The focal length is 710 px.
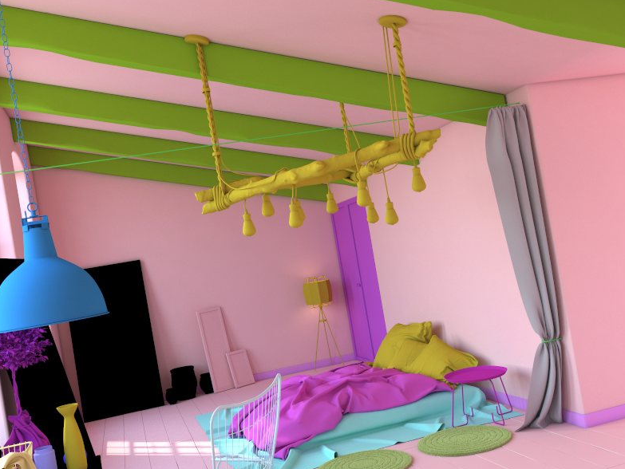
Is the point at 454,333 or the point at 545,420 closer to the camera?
the point at 545,420

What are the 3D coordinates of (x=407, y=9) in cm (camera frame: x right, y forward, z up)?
(63, 472, 149)

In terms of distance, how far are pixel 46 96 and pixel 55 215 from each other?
3.79m

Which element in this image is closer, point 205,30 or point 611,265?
point 205,30

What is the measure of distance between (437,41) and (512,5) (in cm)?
122

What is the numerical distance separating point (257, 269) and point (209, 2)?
6832mm

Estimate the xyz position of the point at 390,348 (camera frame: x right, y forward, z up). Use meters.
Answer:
(0.94, 8.46, -1.38)

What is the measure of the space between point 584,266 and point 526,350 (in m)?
1.06

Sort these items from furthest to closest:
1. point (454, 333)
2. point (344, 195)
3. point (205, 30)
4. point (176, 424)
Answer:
point (344, 195) > point (176, 424) > point (454, 333) > point (205, 30)

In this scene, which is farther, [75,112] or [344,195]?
[344,195]

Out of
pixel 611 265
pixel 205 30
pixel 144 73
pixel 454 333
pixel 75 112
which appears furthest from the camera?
pixel 454 333

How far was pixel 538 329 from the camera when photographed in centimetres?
600

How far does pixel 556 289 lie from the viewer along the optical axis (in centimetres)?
600

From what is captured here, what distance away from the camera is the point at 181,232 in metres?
11.1

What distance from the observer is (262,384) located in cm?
1086

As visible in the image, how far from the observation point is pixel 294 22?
5109 millimetres

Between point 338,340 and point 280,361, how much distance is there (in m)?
1.02

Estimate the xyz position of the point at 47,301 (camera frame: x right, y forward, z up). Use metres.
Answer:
(-1.17, 3.11, -0.29)

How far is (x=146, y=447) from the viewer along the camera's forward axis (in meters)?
7.93

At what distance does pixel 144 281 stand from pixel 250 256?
170cm

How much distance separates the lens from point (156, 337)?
10874 millimetres

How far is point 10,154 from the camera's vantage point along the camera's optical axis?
8.31 meters

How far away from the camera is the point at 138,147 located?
9185 mm
